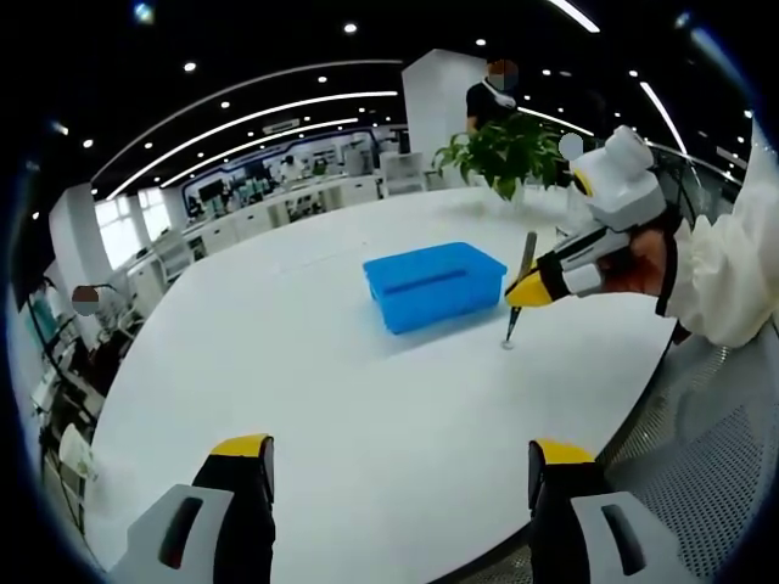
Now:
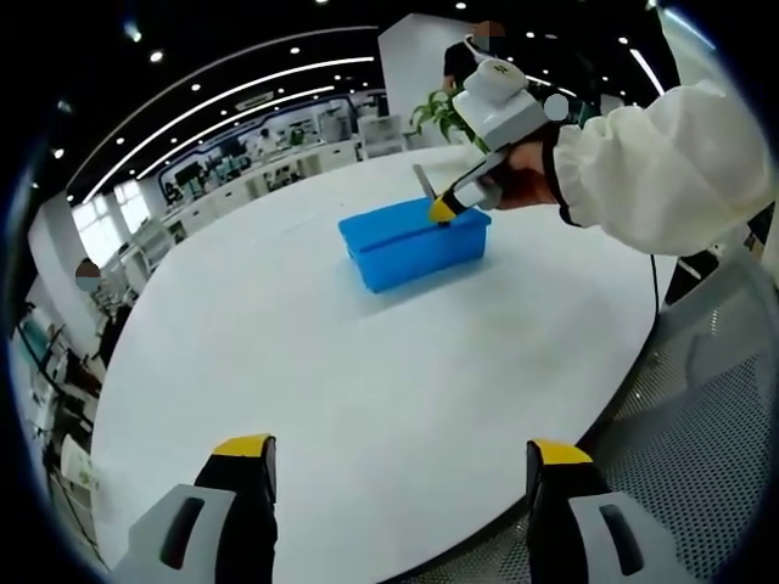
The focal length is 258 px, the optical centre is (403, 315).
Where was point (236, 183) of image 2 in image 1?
[258, 206]
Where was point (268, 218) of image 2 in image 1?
[291, 248]
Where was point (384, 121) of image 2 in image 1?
[405, 158]
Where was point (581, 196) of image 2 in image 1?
moved
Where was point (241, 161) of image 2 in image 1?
[264, 185]
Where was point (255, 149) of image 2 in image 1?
[278, 174]
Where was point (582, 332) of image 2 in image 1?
[588, 377]
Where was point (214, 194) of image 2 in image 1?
[236, 215]
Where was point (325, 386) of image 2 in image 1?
[344, 418]
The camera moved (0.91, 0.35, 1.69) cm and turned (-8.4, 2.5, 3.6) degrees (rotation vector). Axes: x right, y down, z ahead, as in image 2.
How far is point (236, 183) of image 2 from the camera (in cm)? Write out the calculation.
Same point in image 1: (258, 206)
Lens distortion: too large to triangulate
Depth: about 187.1 cm
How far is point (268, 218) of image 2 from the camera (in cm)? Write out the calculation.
Same point in image 1: (291, 248)
Lens distortion: too large to triangulate
Depth: about 58.7 cm
